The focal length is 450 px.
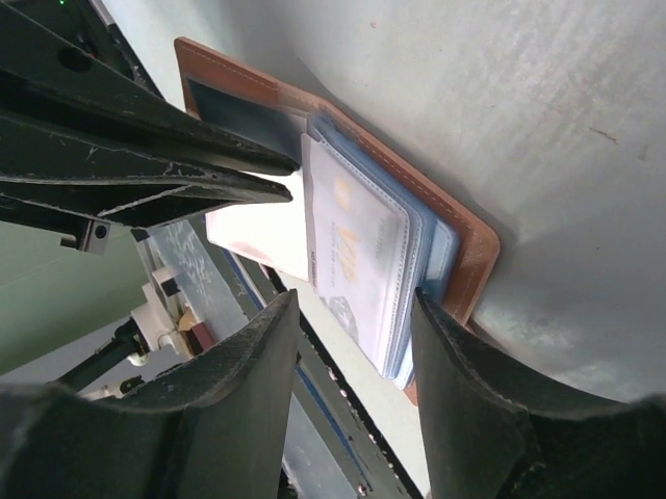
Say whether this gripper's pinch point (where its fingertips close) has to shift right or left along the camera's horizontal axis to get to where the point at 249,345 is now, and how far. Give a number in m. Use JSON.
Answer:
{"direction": "left", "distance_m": 0.025}

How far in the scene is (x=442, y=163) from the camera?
125 mm

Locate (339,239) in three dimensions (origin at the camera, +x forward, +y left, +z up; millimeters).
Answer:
(169, -3, 4)

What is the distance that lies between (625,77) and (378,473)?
0.956 feet

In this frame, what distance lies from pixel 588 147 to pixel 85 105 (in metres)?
0.15

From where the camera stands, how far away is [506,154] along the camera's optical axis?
0.344 ft

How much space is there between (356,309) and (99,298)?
1953 millimetres

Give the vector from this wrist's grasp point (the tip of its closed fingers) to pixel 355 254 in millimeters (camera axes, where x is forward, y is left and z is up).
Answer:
(15, -1, 15)

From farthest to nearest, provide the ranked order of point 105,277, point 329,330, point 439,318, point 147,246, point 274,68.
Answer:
point 105,277
point 147,246
point 329,330
point 274,68
point 439,318

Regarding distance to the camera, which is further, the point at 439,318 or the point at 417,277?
the point at 417,277

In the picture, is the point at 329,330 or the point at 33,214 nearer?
the point at 33,214

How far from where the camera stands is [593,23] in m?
0.08

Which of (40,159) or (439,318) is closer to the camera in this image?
(439,318)

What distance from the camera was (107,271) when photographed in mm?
1790

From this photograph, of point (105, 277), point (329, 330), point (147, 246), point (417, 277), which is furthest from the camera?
point (105, 277)

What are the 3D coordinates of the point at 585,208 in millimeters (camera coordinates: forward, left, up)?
(94, -55, 9)

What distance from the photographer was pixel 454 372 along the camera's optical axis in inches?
3.26

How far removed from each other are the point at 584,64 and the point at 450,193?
0.05m

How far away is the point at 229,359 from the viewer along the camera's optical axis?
8.9 cm

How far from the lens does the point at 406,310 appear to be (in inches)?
5.98

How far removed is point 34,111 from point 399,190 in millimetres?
122

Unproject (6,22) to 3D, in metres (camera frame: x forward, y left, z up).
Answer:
(0.139, 0.098, 0.068)

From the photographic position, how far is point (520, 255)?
115mm

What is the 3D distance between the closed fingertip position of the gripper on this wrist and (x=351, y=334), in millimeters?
51

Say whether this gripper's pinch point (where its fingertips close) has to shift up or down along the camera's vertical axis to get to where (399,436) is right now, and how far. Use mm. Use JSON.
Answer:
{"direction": "down", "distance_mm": 87}

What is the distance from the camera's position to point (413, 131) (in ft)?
0.42

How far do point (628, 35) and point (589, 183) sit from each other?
29mm
